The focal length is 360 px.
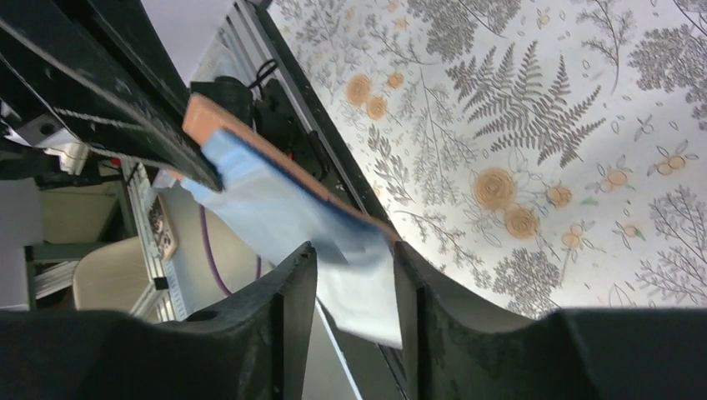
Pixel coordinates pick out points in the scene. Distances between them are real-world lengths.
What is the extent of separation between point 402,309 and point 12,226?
241.5 cm

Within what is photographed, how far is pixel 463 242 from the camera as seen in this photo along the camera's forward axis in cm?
36.2

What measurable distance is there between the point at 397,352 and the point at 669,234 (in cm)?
27.1

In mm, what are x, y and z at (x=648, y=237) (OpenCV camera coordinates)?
(222, 25, 271)

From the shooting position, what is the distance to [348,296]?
0.621 ft

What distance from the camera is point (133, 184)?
0.90 metres

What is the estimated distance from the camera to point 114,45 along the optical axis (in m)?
0.14

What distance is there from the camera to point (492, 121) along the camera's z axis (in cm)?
35.0

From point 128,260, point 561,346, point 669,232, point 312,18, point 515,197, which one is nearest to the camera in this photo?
point 561,346

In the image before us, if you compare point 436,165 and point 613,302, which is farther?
point 436,165

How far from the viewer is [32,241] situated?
1832mm

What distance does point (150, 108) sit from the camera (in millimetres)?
141

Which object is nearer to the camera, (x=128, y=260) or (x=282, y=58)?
(x=282, y=58)

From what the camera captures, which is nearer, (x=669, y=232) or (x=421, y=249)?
(x=669, y=232)

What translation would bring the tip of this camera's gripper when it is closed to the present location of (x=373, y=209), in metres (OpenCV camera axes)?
(0.021, -0.012, 0.291)

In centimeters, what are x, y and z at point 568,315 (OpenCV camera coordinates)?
(2.0, 1.0, 3.3)

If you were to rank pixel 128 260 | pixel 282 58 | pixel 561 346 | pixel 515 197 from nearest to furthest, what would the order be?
pixel 561 346 < pixel 515 197 < pixel 282 58 < pixel 128 260

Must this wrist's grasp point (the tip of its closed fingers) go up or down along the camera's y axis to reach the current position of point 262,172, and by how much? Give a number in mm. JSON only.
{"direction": "up", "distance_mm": 30}

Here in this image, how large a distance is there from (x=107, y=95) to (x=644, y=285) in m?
0.36

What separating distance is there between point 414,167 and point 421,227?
67mm

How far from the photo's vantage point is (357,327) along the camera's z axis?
0.20m

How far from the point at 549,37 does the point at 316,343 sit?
43.5cm

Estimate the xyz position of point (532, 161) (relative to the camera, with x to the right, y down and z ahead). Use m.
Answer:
(0.159, -0.039, 0.326)

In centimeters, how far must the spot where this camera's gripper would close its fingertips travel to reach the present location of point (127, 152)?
11.9

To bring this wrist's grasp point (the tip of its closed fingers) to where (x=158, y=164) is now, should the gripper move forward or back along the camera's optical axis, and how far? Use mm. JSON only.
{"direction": "forward", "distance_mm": 20}

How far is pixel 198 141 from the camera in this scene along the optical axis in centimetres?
14.4
